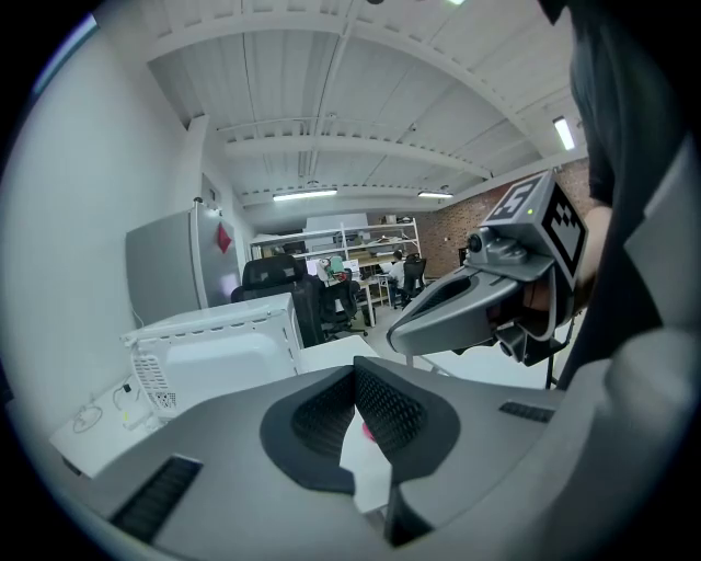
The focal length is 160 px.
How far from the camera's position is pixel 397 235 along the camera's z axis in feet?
14.510

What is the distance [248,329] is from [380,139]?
296.6 cm

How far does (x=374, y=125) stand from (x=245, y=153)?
173.7 centimetres

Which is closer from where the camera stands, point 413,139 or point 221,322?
point 221,322

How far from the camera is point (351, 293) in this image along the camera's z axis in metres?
2.188

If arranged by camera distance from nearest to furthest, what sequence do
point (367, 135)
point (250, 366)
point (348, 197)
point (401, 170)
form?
point (250, 366) < point (367, 135) < point (401, 170) < point (348, 197)

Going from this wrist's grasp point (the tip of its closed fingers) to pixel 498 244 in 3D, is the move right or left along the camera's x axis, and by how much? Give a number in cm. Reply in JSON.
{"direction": "right", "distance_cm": 11.2}

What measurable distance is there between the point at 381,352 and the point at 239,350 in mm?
1871

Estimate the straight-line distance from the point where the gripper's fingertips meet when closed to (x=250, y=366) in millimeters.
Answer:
283

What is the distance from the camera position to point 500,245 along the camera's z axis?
0.346 ft

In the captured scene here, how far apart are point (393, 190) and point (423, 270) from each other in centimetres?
239.5

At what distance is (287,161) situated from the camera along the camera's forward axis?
2.224 meters

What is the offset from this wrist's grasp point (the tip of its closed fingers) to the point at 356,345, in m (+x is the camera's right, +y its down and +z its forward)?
(0.007, 0.222, 0.528)

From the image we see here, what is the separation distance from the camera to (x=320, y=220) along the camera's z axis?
4041mm

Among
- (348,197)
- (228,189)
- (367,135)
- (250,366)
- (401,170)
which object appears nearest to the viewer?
(250,366)

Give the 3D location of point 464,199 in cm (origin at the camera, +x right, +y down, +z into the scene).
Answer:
(334.9, -232.8, 411.0)

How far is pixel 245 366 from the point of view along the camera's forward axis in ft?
0.861

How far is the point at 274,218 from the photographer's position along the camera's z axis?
11.069 feet

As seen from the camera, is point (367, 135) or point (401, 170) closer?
point (367, 135)

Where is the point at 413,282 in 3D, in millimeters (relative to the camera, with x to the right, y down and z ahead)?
(1111, 82, 2917)

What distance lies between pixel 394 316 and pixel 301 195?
282.5 cm

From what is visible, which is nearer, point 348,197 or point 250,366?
point 250,366

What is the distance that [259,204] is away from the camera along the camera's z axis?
3211 millimetres

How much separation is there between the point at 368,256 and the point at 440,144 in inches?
105.36

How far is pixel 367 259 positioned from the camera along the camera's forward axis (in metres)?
3.706

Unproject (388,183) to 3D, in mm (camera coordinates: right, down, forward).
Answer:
(876, -2332, 3710)

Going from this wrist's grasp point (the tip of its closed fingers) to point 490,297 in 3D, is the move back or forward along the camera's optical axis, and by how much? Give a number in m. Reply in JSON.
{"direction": "back", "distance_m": 0.020}
